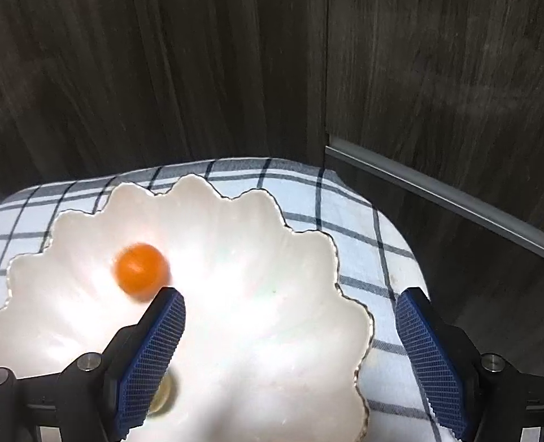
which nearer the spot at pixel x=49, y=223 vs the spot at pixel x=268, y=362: the spot at pixel x=268, y=362
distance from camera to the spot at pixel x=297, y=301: 243 mm
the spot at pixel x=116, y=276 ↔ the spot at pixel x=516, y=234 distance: 457 mm
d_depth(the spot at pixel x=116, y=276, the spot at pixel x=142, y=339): 178 mm
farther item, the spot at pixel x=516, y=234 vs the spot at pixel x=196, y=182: the spot at pixel x=516, y=234
